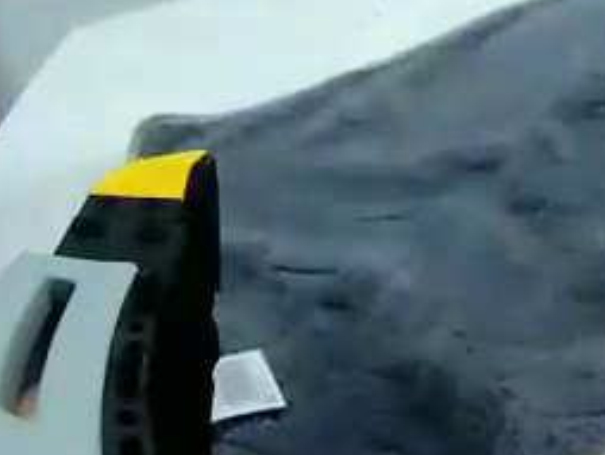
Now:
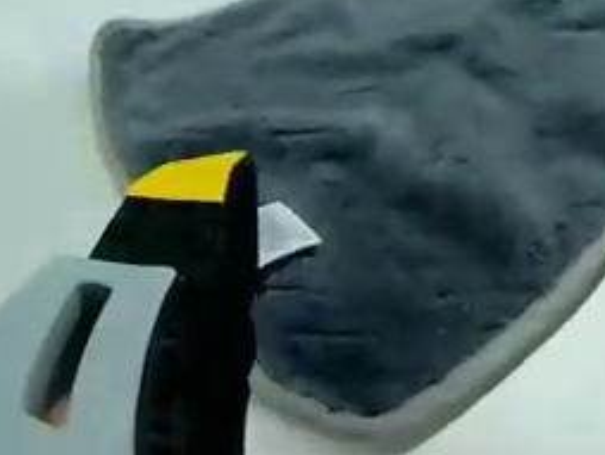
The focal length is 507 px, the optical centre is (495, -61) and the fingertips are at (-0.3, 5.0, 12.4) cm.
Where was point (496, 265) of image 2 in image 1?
out of view
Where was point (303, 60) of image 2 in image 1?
[333, 175]
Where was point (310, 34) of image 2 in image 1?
[353, 139]
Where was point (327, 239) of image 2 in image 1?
[294, 402]
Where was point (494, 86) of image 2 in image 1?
[530, 227]
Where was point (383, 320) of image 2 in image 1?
out of view
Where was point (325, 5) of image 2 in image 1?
[373, 104]
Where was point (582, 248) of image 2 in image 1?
out of view
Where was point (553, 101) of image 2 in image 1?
[598, 252]
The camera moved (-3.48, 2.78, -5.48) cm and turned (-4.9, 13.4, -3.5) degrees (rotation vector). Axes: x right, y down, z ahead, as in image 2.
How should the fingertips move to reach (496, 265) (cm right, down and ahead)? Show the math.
Match in image 1: out of view, so can't triangulate
Depth by eye ~ 13.6 cm
Right of the camera ~ 0.0 cm
Down from the camera ~ 10.3 cm
From the fingertips = (right, down, depth) - fingertips = (0.0, 10.3, 13.6) - (-0.3, 5.0, 12.4) = (0.3, 5.3, 1.2) cm
Between the fingers? no
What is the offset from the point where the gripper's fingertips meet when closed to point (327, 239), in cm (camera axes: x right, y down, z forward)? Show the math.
Match in image 1: (294, 402)
Lens distortion: too large to triangulate
Depth by eye ~ 14.7 cm
Right of the camera ~ -5.8 cm
Down from the camera ~ 10.4 cm
From the fingertips = (right, down, depth) - fingertips = (-5.8, 10.4, 14.7) - (-0.3, 5.0, 12.4) = (-5.5, 5.4, 2.3) cm
Between the fingers? no
